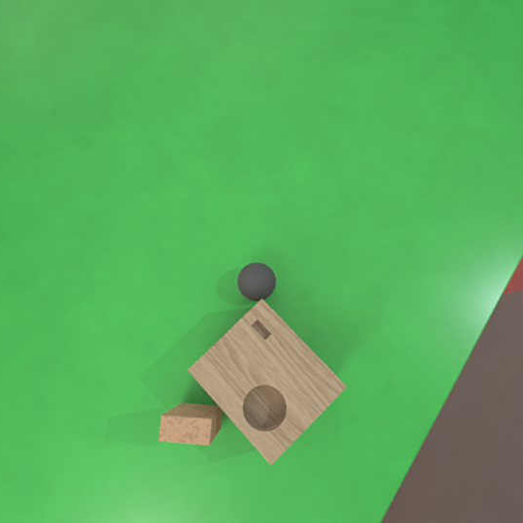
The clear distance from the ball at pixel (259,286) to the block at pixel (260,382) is 0.4 cm.
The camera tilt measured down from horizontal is 77 deg.
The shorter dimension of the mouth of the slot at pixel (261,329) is 0.8 cm.
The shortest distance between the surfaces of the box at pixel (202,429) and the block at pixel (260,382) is 0.9 cm.
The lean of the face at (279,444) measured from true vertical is 90 deg.
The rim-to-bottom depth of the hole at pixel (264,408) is 1.7 cm.
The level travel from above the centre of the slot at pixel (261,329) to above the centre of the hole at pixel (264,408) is 6.6 cm.
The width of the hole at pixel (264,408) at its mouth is 3.7 cm.
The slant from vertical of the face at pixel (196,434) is 90 deg.
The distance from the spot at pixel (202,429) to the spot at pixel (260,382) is 6.0 cm.
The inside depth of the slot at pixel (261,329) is 0.6 cm.
